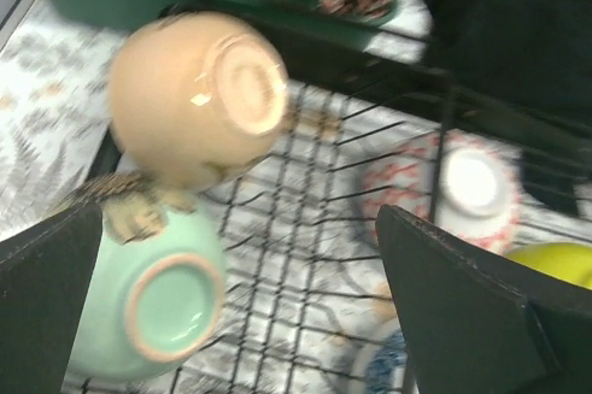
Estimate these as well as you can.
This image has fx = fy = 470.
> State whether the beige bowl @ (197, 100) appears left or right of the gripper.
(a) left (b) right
(a) left
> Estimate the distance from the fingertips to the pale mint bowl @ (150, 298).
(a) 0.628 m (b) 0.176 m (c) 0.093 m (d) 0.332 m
(c) 0.093 m
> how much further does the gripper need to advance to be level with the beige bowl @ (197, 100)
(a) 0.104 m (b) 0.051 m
(a) 0.104 m
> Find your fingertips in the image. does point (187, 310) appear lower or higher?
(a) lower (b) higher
(a) lower
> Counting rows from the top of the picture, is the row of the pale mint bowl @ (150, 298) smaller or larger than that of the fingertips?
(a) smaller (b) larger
(b) larger
